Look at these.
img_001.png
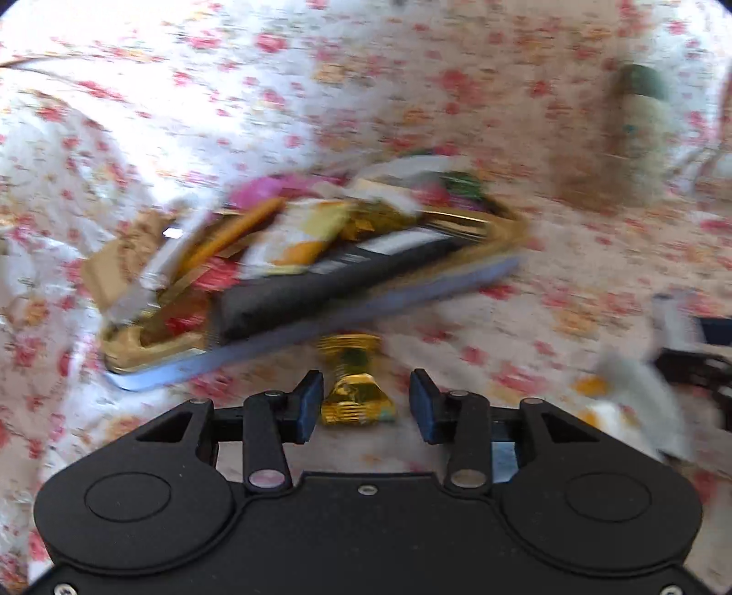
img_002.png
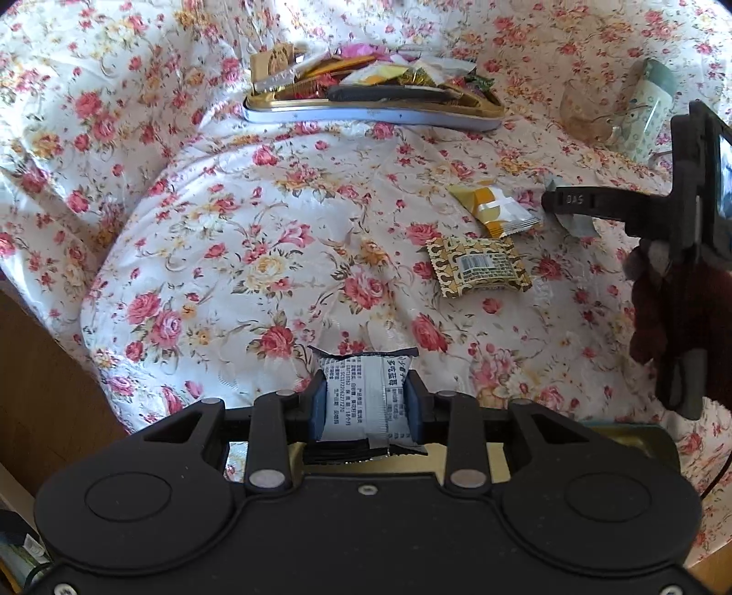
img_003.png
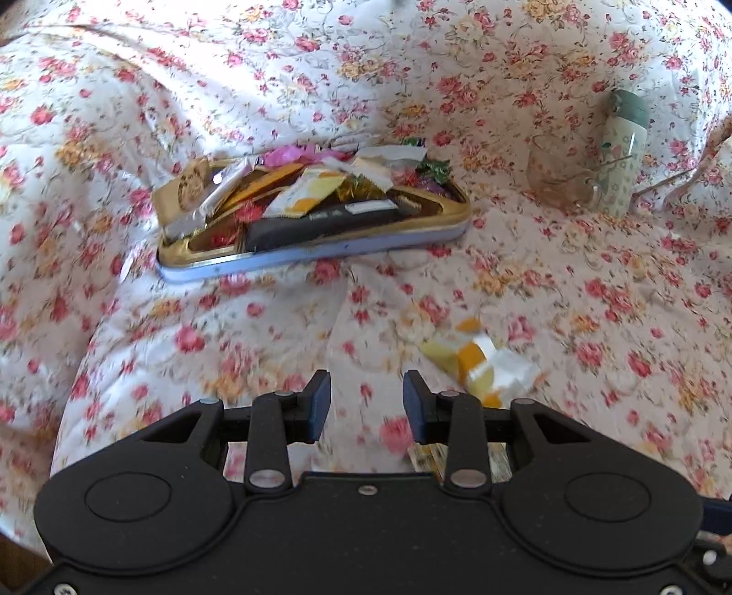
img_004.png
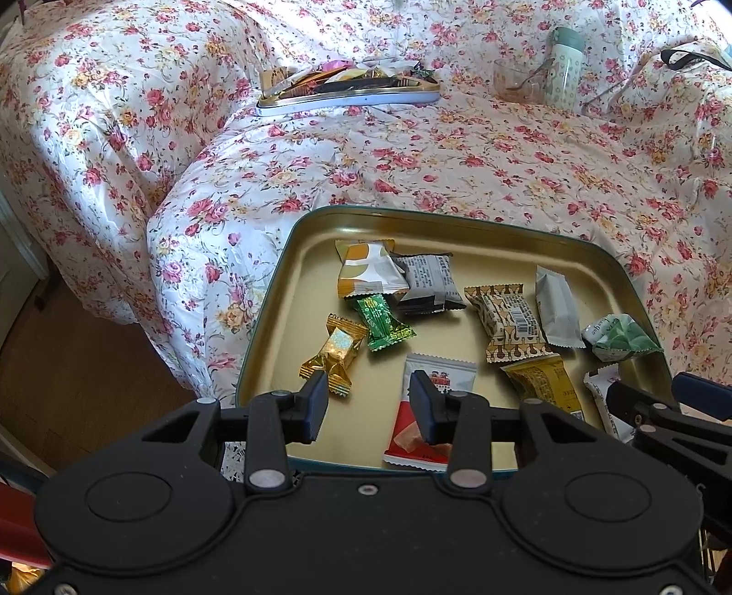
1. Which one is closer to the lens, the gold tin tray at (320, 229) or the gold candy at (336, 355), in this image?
the gold candy
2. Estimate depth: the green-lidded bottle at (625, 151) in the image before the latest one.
12.9 inches
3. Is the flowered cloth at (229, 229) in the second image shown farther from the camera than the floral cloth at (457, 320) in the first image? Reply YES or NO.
YES
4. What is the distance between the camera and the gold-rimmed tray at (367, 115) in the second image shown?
12.8 inches
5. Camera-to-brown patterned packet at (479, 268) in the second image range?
8.8 inches
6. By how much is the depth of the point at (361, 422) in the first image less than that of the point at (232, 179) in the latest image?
8.4 inches
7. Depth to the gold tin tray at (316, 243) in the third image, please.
10.8 inches
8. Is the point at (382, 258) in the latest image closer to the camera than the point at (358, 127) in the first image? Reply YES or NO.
YES
